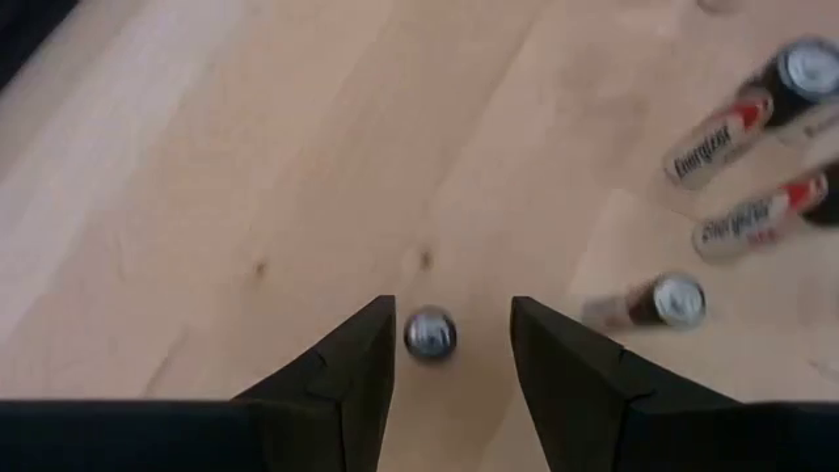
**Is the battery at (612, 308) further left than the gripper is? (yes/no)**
No.

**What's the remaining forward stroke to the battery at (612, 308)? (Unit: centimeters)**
1.0 cm.

